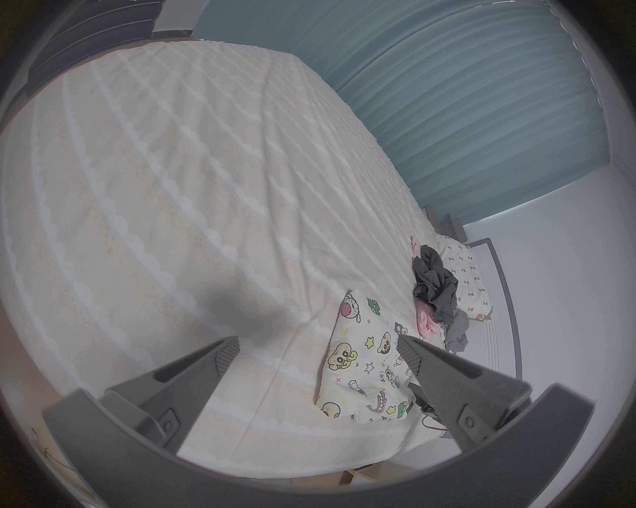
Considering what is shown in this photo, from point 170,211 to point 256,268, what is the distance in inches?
5.13

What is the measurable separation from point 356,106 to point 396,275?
4.234ft

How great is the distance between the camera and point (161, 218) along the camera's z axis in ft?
0.503

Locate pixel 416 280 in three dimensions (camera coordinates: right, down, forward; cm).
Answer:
(39.7, 10.7, 62.4)

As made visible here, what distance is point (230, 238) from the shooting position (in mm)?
207

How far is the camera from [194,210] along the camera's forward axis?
183 mm

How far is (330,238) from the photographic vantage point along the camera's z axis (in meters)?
0.344

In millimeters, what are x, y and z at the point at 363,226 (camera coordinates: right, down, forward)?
(128, -76, 453)

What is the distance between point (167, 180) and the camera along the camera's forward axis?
0.165 meters

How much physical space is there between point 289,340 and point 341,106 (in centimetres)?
106.7

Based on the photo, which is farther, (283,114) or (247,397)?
(283,114)

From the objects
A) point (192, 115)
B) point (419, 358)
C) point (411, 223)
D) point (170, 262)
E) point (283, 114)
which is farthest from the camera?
point (411, 223)

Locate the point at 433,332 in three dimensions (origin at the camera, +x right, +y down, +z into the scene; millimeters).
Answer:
(423, 284, 516)

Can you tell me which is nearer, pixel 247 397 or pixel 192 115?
pixel 247 397

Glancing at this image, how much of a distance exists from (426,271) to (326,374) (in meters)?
0.586

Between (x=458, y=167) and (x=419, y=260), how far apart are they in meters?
1.137

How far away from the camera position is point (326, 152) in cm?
43.4

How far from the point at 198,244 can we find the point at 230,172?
0.123 meters

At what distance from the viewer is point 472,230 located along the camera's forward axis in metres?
1.321

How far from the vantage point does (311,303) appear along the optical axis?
0.266 m

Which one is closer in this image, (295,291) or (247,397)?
(247,397)

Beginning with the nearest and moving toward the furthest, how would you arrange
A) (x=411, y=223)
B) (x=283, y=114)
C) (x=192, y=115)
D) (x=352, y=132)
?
(x=192, y=115) → (x=283, y=114) → (x=352, y=132) → (x=411, y=223)

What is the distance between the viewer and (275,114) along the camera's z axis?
34.8 centimetres
